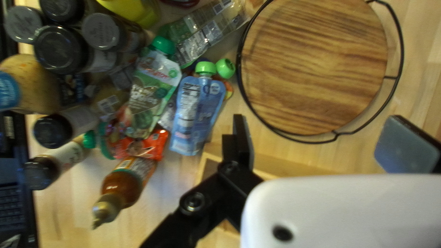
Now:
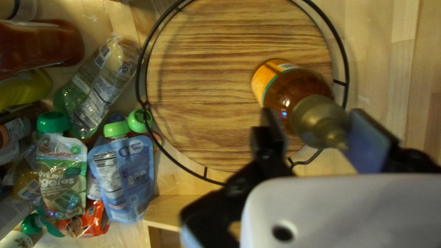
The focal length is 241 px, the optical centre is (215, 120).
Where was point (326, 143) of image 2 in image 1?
moved
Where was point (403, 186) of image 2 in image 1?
on the gripper
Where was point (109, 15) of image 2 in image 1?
out of view
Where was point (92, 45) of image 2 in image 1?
out of view
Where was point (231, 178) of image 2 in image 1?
on the gripper
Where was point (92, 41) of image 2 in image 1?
out of view
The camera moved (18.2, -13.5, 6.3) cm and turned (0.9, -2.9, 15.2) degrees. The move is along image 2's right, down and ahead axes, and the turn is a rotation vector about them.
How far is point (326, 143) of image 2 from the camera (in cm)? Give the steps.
Match in image 1: it moved, so can't triangulate
Depth ≈ 13.9 cm
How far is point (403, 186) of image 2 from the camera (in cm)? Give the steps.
Match in image 1: it moves with the camera, so can't triangulate
Depth ≈ 8.4 cm
